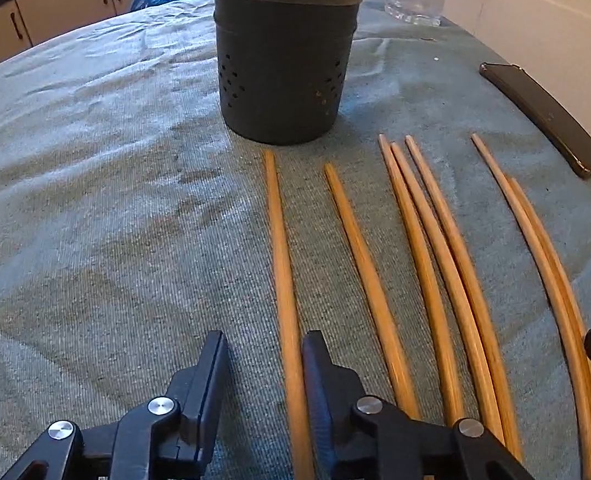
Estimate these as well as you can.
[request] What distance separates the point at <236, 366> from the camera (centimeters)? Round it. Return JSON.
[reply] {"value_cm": 12}
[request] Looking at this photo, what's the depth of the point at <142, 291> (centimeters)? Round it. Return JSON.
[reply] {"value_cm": 13}
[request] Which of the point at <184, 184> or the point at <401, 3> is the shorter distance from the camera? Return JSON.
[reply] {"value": "point at <184, 184>"}
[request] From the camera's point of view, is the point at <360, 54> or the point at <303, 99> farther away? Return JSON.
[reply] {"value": "point at <360, 54>"}
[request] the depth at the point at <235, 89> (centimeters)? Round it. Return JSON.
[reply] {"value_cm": 17}
